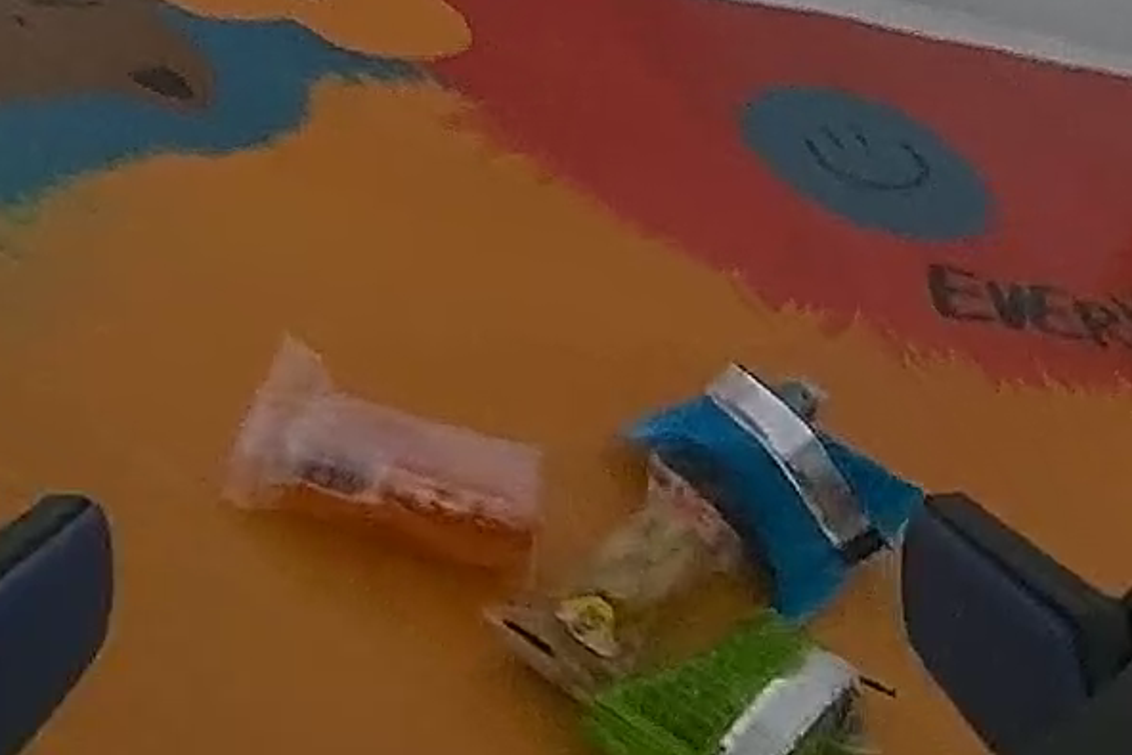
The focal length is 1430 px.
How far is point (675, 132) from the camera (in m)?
0.455
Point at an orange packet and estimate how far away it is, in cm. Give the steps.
Pixel: (389, 471)
Opposite edges: (242, 416), (544, 499)
Size in pixels = sqrt((544 - 242)**2 + (499 - 416)**2) = 313 px
Actual size ~ 6.3 cm
Distance from the camera = focal length * actual size / size in pixels = 1430 * 6.3 / 313 = 28.8 cm
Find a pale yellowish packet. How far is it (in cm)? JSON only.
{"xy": [647, 582], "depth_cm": 26.7}
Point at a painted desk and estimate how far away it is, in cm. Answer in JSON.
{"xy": [337, 218], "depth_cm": 36.8}
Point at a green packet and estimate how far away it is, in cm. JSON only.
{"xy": [729, 729], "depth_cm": 23.8}
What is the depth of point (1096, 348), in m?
0.417
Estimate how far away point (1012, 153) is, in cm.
51.3
